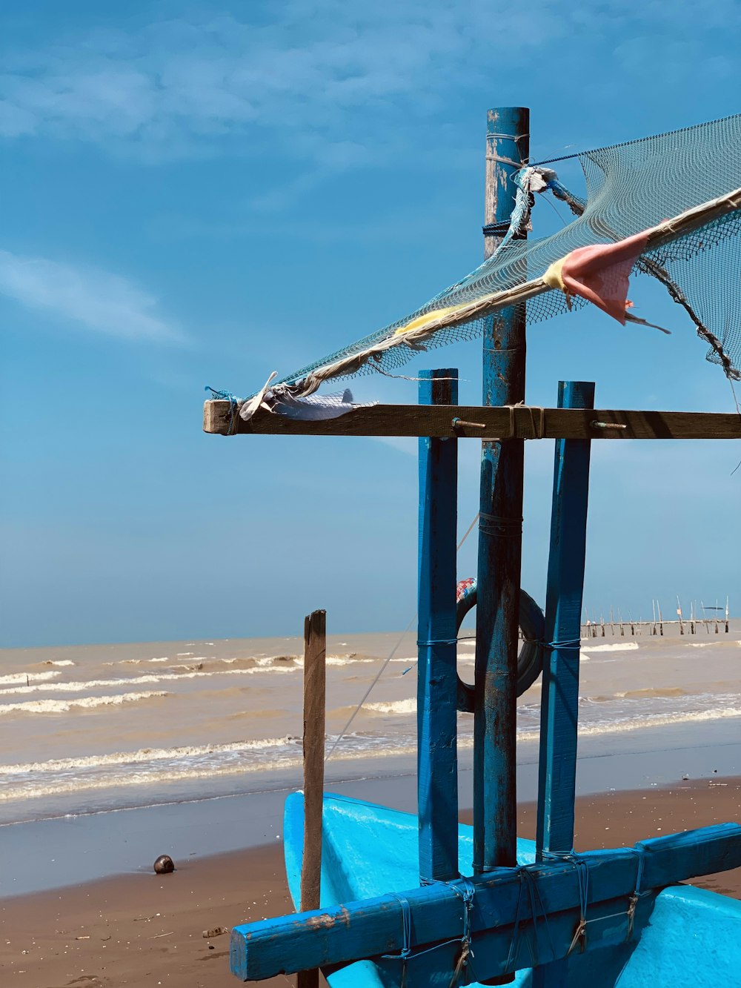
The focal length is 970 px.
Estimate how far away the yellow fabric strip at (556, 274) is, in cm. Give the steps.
Edge pixels: (563, 256), (563, 292)
Actual span ~ 13.4 cm
Span in pixels = 292 - 256 = 36 px
Distance = focal length * actual span / span in pixels = 970 * 13.4 / 36 = 361.1 cm
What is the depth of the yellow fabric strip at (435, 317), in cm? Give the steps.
Edge pixels: (394, 333), (467, 302)
Actual span ~ 35.0 cm
Span in pixels = sqrt((467 - 394)**2 + (333 - 302)**2) = 79 px
Distance = focal length * actual span / span in pixels = 970 * 35.0 / 79 = 429.7 cm
